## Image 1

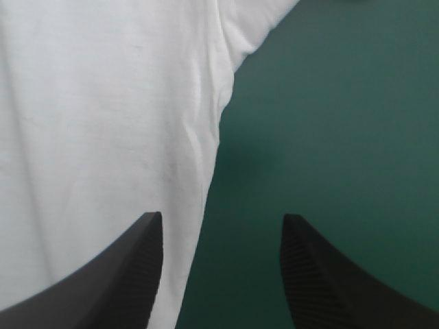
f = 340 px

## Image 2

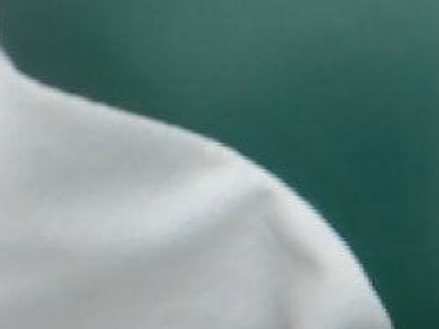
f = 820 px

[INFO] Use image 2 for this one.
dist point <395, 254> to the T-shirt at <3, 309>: 2 inches
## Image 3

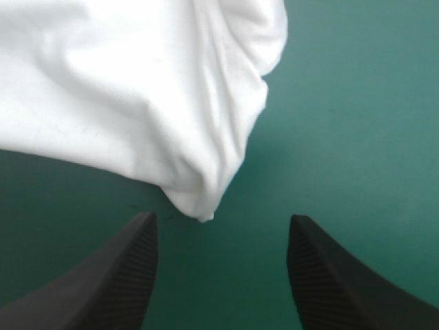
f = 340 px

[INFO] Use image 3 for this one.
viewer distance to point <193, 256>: 8 inches
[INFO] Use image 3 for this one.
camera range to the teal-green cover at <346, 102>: 7 inches
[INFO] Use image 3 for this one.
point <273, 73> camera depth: 7 inches
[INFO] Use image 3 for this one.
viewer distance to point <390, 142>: 7 inches
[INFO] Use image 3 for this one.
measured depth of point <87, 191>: 7 inches
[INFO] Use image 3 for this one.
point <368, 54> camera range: 7 inches
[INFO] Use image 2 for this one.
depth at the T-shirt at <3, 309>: 5 inches
